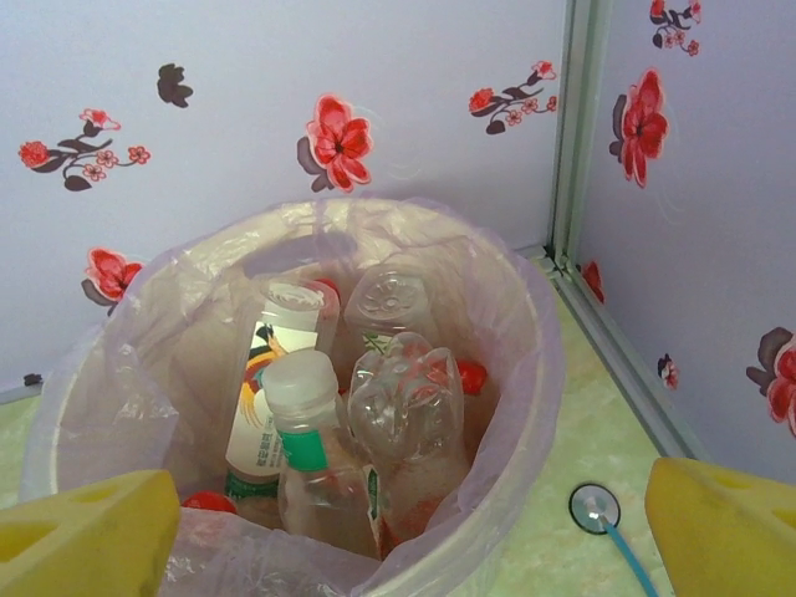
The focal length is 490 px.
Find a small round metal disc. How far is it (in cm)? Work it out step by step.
Position in the image: (592, 503)
Opposite edges: (578, 525), (611, 492)
Apparent size = √((611 − 578)² + (525 − 492)²) = 47 px
Actual size ≈ 4.5 cm
Depth = focal length × actual size / apparent size = 490 × 4.5 / 47 = 46.9 cm
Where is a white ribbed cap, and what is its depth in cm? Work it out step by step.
Position in the image: (300, 379)
Opposite edges: (265, 393), (332, 369)
Apparent size = √((332 − 265)² + (393 − 369)²) = 71 px
Actual size ≈ 3.8 cm
Depth = focal length × actual size / apparent size = 490 × 3.8 / 71 = 26.2 cm
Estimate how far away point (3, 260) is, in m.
0.56
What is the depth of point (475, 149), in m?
0.60
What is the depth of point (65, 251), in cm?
57.2
